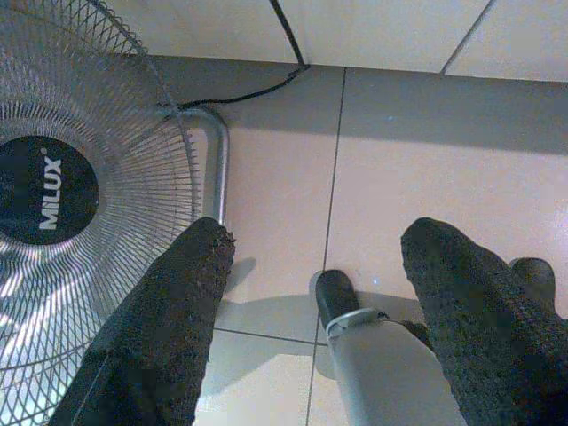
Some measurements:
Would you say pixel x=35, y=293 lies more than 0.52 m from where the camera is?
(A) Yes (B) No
B
